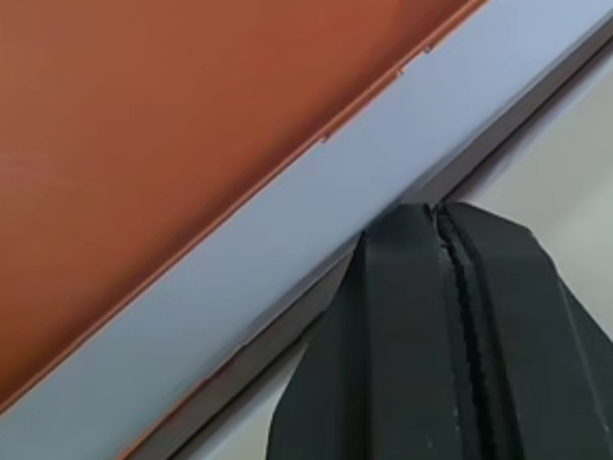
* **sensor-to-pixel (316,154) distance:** 88 mm.
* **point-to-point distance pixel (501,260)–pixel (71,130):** 48 mm.
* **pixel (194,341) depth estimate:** 86 mm.
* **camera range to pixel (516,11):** 87 mm.
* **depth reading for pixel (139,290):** 89 mm.
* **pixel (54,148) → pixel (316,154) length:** 29 mm.
